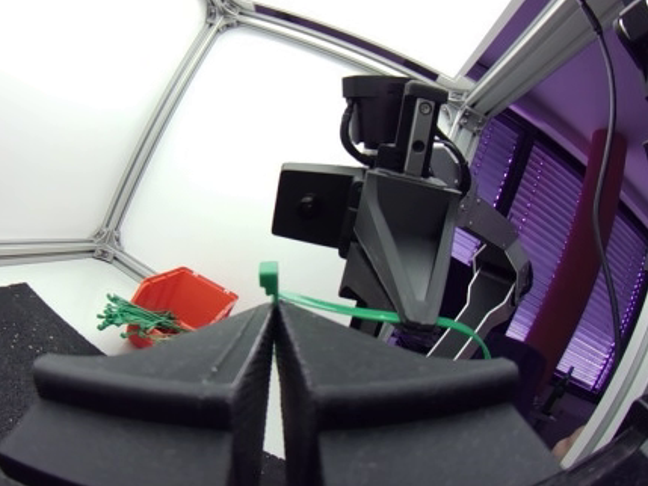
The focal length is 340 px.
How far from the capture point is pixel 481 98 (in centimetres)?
66.8

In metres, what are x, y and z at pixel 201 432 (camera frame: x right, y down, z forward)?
(-0.016, 0.027, 0.040)

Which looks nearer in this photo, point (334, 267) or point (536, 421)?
point (334, 267)

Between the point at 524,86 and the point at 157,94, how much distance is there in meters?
0.871

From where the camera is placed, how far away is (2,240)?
443 millimetres

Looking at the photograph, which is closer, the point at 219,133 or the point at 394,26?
the point at 394,26

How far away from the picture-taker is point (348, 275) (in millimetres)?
176

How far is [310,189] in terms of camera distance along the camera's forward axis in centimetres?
20.2

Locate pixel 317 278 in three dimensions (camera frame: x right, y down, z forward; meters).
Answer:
(-0.014, 0.085, 0.819)

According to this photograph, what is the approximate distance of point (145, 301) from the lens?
0.546 m

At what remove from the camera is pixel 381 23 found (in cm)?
62.4

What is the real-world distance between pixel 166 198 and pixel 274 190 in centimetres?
28.6

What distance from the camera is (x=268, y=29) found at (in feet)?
2.547

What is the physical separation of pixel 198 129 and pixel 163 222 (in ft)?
0.861

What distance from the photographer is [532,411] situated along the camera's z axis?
4.530ft

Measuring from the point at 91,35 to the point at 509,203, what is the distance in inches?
106.59

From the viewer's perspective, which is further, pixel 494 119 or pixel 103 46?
pixel 494 119

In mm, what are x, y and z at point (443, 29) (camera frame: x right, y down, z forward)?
(254, -413, 557)

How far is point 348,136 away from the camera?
0.258 m

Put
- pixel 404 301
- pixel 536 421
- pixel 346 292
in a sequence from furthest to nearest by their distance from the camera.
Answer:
pixel 536 421 > pixel 346 292 > pixel 404 301

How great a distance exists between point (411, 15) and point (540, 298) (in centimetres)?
267.7

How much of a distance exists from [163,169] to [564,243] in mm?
3007

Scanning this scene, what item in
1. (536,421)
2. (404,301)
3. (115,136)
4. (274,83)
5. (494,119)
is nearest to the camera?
(404,301)
